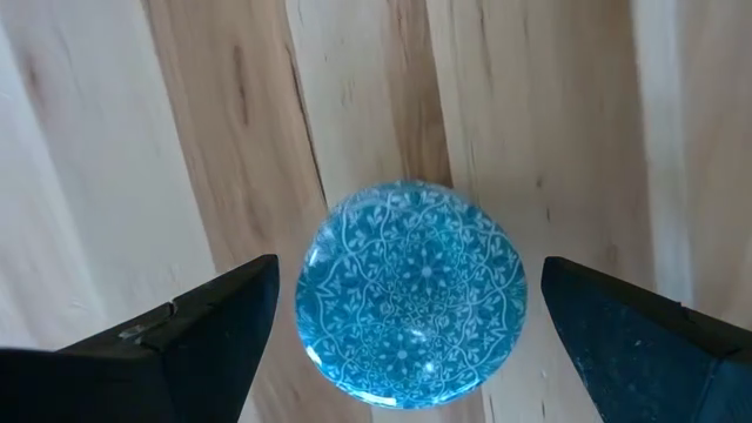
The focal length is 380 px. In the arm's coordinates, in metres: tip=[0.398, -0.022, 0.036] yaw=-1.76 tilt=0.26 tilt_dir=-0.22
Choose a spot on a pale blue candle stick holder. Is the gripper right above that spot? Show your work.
Pale blue candle stick holder: pixel (410, 295)
Where the gripper would land: (414, 281)
Gap right in the image: about -0.002 m
Gap up in the image: about 0.000 m
Image right, in the arm's axes = (cos(yaw), sin(yaw)) = (cos(-1.76), sin(-1.76)) = (-0.188, -0.982)
Image up, in the arm's axes = (-sin(yaw), cos(yaw)) = (0.982, -0.188)
Move = gap right * image right + gap up * image up = -0.002 * (-0.188, -0.982) + 0.000 * (0.982, -0.188) = (0.000, 0.002) m
Target = tip + move = (0.398, -0.022) + (0.000, 0.002) = (0.398, -0.020) m
Length of the move = sqrt(0.000^2 + 0.002^2) = 0.002 m
Lined up (within 0.02 m)? 0.002 < 0.02, so yes
